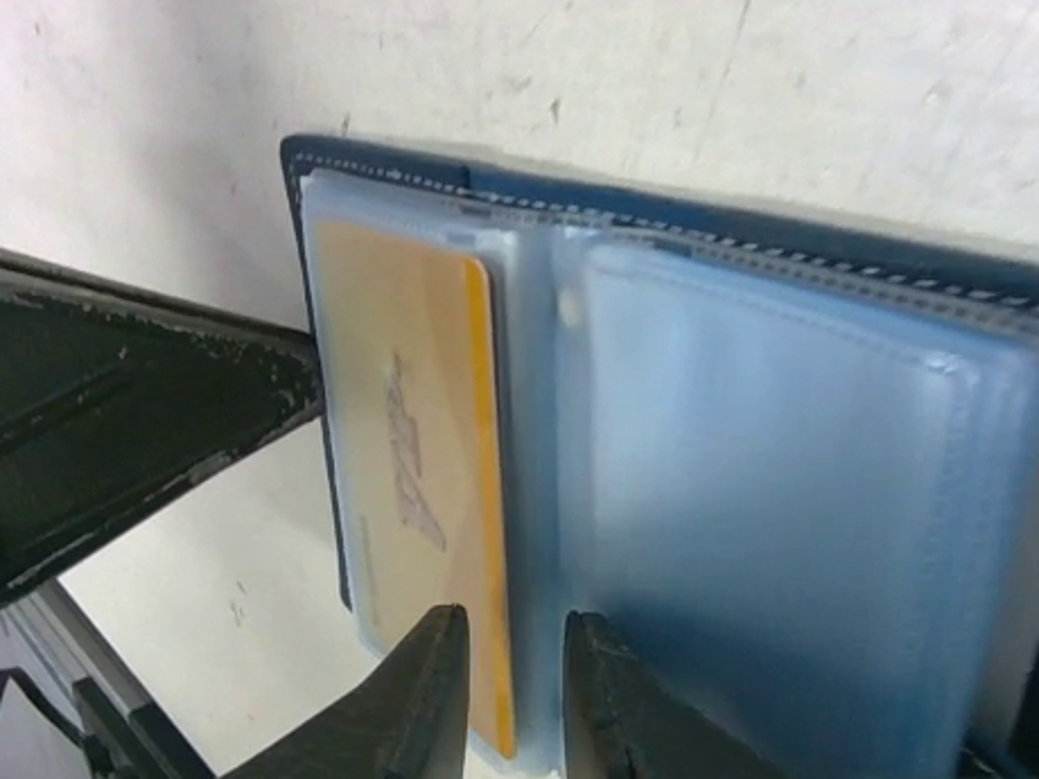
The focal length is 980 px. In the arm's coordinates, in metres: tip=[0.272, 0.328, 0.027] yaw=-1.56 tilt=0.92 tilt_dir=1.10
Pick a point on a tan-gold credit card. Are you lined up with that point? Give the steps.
Tan-gold credit card: pixel (403, 292)
Spot straight below the gripper: (536, 619)
Error right in the picture ≈ -0.029 m
Error up in the picture ≈ 0.045 m
Picture right, in the arm's axes = (cos(yaw), sin(yaw)) = (cos(-1.56), sin(-1.56)) = (0.011, -1.000)
Picture up, in the arm's axes = (-sin(yaw), cos(yaw)) = (1.000, 0.011)
Move = error right * picture right + error up * picture up = -0.029 * (0.011, -1.000) + 0.045 * (1.000, 0.011) = (0.045, 0.029) m
Goal = tip + move = (0.272, 0.328) + (0.045, 0.029) = (0.317, 0.357) m
Length of the move = sqrt(0.045^2 + 0.029^2) = 0.054 m
Lined up (within 0.02 m)? 0.054 >= 0.02, so no
